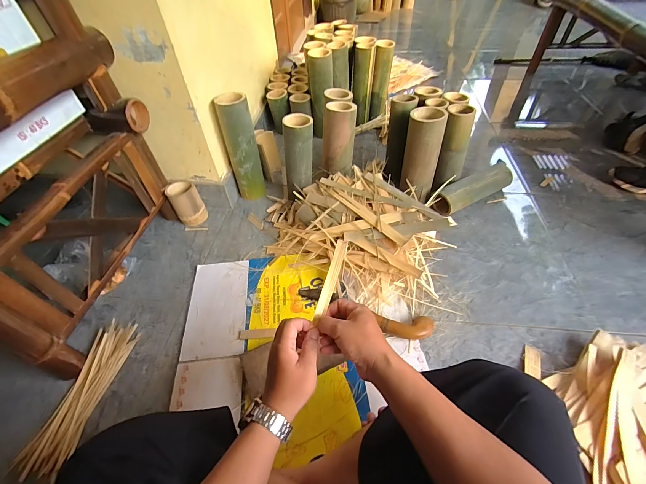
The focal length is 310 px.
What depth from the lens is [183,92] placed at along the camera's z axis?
2.541ft

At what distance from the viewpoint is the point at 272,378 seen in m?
0.420

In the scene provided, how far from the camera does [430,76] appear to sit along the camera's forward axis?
1.767 meters

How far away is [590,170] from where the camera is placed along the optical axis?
119.3cm

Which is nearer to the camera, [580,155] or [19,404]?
[19,404]

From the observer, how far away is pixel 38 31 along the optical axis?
63.3 cm

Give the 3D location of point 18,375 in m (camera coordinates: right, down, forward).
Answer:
(-0.718, 0.316, 0.720)

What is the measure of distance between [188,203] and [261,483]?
2.574ft

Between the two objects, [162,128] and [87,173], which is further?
[162,128]

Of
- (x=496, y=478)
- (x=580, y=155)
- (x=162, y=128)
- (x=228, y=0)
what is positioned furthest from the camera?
(x=580, y=155)

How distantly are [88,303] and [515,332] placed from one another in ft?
3.213

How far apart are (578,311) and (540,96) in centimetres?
179.5

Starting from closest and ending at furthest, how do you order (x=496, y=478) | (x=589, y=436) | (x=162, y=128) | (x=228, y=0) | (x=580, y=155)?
1. (x=496, y=478)
2. (x=589, y=436)
3. (x=162, y=128)
4. (x=228, y=0)
5. (x=580, y=155)

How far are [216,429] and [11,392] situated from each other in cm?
60.2

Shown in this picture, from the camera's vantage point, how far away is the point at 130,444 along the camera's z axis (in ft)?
1.204

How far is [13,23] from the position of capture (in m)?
0.580

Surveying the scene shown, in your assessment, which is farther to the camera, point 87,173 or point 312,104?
point 312,104

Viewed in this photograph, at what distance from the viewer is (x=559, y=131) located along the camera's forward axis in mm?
1256

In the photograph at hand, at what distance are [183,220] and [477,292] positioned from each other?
2.899 feet

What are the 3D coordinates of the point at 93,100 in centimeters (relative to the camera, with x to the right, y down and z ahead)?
(-54.3, -33.5, 72.3)

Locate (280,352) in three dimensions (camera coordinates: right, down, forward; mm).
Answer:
(-59, 153, 422)

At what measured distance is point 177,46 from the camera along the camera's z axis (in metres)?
0.708

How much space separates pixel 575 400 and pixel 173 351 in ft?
2.778
